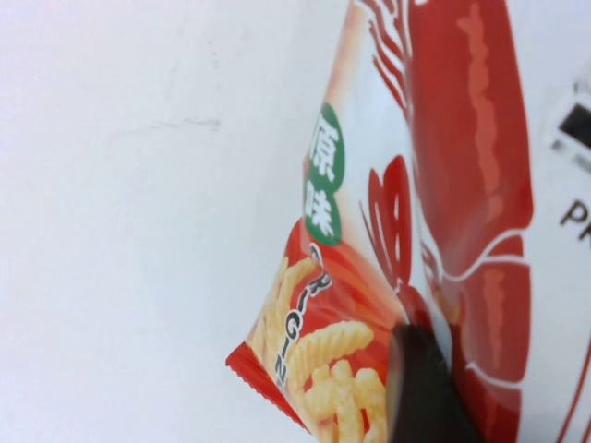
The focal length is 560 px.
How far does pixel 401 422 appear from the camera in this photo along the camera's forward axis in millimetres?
76

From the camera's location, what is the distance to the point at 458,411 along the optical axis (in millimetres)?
80

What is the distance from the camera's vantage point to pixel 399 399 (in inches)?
3.24

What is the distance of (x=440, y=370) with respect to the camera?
91 mm

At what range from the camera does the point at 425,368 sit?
0.09 m

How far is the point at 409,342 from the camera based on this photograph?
101mm

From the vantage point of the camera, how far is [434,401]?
0.08 metres

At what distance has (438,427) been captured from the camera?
75mm
